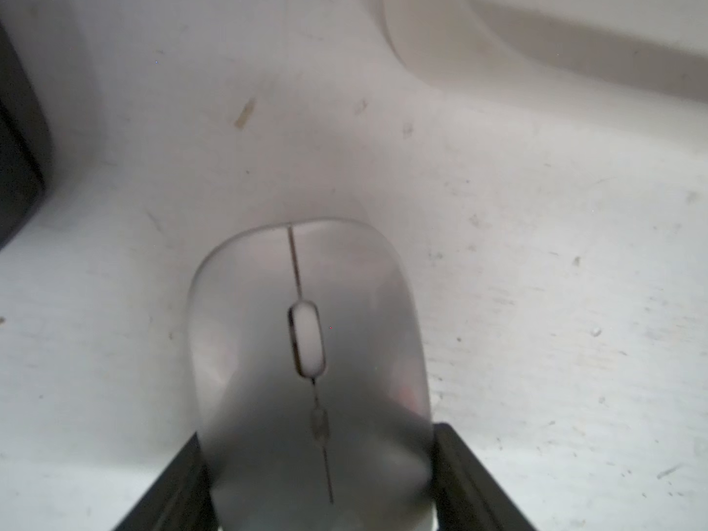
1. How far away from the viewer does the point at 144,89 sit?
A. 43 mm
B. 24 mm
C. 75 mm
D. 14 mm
C
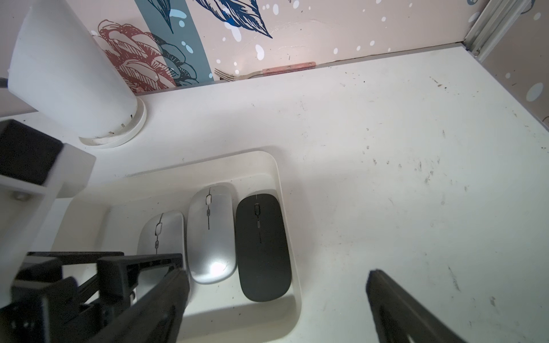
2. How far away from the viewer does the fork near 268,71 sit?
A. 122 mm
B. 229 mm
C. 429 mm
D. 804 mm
C
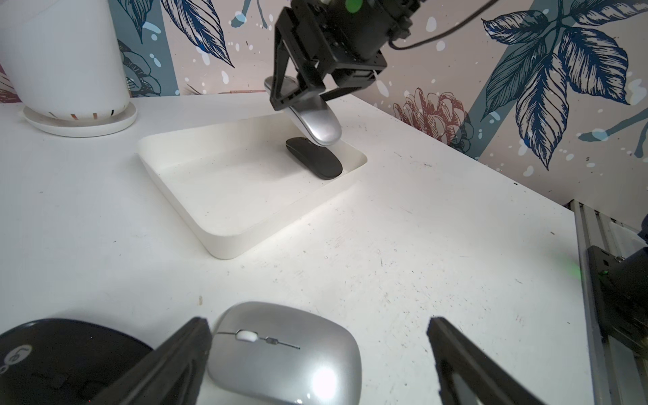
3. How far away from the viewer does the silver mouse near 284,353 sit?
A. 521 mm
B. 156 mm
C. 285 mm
B
